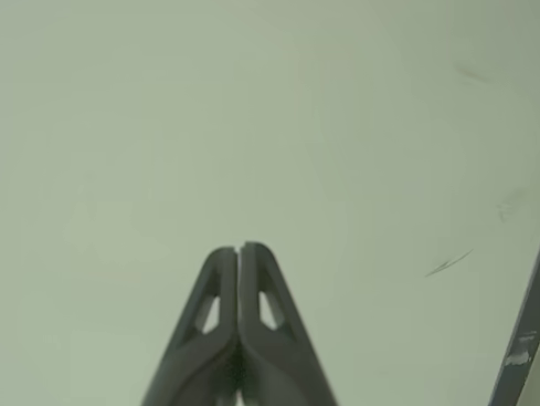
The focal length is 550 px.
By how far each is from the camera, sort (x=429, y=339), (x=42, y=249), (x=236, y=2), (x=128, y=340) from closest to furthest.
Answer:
1. (x=236, y=2)
2. (x=42, y=249)
3. (x=128, y=340)
4. (x=429, y=339)

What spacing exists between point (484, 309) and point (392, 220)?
0.735 feet

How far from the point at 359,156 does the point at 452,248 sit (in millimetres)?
191

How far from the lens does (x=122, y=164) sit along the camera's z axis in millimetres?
537

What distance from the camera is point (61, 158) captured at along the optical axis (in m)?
0.52

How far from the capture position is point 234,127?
540 mm

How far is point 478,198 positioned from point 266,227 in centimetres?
24.5

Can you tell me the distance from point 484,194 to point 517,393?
0.40m

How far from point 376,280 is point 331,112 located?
242 millimetres

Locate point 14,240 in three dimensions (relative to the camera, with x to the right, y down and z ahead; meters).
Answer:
(-0.275, 0.040, 0.557)

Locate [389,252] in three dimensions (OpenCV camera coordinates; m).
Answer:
(0.141, 0.061, 0.669)

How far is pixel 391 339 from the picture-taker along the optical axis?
2.479ft

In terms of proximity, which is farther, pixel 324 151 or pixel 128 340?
pixel 128 340

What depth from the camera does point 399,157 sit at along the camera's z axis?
598 millimetres

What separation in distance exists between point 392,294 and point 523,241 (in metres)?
0.17

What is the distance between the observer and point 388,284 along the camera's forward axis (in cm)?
69.9

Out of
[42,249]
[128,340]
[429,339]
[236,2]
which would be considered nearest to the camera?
[236,2]

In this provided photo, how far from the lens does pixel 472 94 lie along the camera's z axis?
22.55 inches

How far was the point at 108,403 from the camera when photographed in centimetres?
72.2

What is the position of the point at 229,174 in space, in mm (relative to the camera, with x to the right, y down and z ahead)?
(-44, -29, 567)

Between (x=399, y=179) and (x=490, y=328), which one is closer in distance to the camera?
(x=399, y=179)

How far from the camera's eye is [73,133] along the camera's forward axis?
0.51 meters
